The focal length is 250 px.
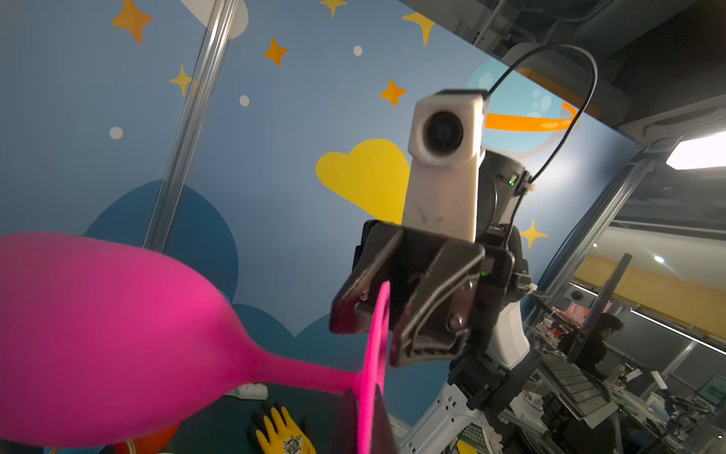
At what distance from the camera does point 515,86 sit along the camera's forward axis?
0.605m

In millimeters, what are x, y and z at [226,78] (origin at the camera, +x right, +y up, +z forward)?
(-328, 407, 640)

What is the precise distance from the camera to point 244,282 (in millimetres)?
752

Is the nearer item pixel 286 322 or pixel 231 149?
pixel 231 149

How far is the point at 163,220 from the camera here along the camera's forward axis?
2.331 feet

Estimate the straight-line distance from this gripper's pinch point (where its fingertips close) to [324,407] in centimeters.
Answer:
70.9

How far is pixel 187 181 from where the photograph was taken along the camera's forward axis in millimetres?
701

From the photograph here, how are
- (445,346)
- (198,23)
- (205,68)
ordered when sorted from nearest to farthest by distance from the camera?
(445,346) < (198,23) < (205,68)

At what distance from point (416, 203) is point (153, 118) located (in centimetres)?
67.7

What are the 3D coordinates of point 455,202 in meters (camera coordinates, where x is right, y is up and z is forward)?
(0.064, 0.030, 0.166)

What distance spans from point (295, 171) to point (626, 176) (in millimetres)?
799

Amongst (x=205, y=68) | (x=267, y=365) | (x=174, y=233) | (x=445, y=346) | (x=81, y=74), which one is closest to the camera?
(x=267, y=365)

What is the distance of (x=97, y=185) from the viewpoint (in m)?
0.527

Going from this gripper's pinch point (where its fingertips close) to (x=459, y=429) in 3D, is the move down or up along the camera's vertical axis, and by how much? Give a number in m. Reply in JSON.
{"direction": "down", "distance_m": 0.232}

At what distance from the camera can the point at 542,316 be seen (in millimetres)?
653

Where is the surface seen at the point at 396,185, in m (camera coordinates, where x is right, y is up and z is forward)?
(0.101, 0.162, 0.670)

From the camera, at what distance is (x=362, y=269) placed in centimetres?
15.1

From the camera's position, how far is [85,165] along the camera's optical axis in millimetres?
489

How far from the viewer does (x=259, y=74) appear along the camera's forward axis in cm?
63.4

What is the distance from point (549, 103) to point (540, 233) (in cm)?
29.3

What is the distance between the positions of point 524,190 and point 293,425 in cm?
62.0

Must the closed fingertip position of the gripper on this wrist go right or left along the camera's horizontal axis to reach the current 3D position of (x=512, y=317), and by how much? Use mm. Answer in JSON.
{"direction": "right", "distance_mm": 236}

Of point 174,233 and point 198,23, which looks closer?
point 198,23

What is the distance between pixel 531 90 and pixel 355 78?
1.377ft

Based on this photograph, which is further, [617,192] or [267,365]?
[617,192]

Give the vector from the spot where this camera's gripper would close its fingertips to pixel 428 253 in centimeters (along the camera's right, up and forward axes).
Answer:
(4.7, 5.0, 7.1)

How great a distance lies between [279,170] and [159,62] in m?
0.299
